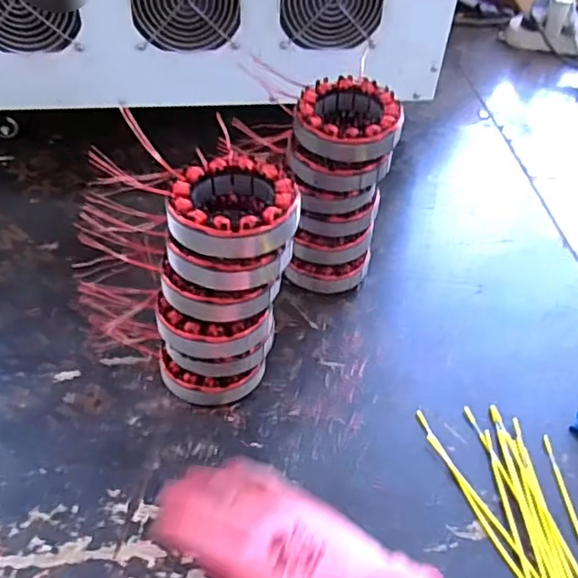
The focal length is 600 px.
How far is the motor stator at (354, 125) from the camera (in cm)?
50.4
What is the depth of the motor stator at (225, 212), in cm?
40.8
